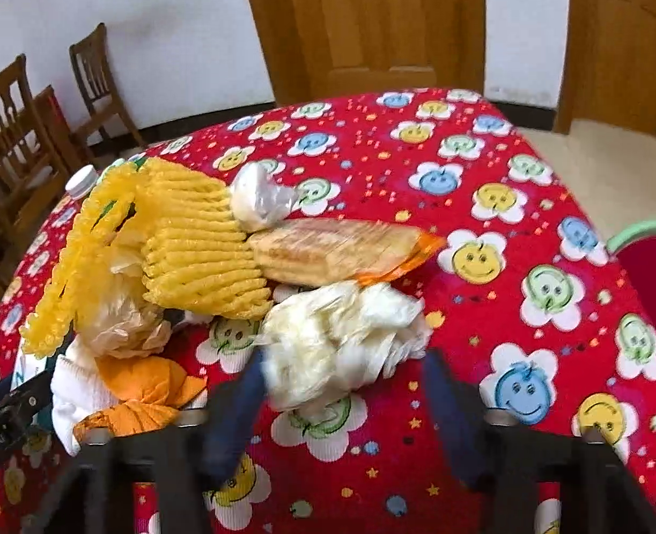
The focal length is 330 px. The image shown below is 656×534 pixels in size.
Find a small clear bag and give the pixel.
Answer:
(260, 201)

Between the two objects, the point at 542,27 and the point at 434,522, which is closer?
the point at 434,522

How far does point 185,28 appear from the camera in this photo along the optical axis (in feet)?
3.967

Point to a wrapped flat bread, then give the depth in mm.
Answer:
(336,249), 147 mm

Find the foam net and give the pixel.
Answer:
[196,244]

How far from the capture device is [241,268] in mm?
146

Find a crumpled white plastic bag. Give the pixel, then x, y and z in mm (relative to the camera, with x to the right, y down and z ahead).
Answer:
[341, 340], at (4, 25, 109)

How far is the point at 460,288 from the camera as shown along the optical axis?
15.3cm

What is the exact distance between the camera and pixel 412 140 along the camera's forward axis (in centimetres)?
25.0

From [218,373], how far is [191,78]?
1.806 m

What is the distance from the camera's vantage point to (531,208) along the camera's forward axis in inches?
6.91

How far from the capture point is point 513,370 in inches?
4.76

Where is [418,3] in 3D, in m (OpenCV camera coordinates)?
(0.377, -1.166, 1.085)

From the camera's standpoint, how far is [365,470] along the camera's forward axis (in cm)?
11.0

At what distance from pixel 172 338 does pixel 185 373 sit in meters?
0.027

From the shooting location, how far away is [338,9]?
3.964 ft

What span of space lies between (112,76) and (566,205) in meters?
2.257

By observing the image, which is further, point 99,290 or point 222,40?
point 222,40

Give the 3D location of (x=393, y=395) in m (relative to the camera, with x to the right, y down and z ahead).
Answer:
(0.026, 0.053, 0.128)

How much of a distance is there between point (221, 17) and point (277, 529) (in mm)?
1702

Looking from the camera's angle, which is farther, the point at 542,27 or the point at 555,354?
the point at 542,27
